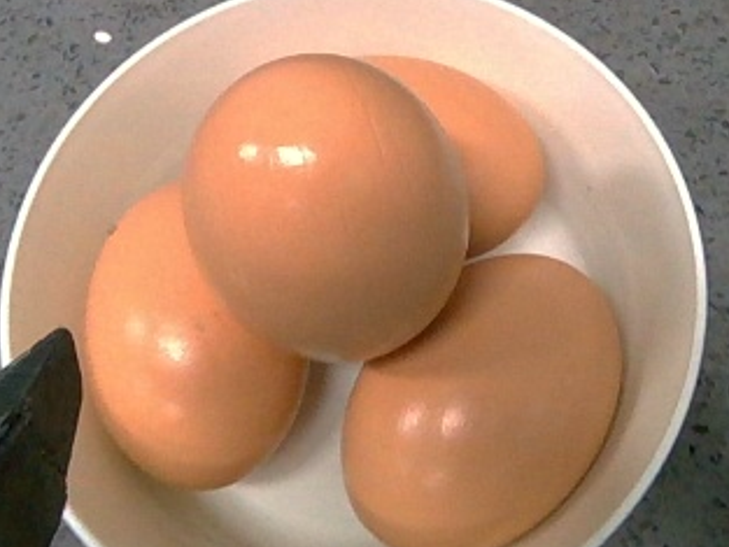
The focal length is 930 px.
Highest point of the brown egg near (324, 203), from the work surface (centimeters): 8.4
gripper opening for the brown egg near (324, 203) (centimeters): 3.9
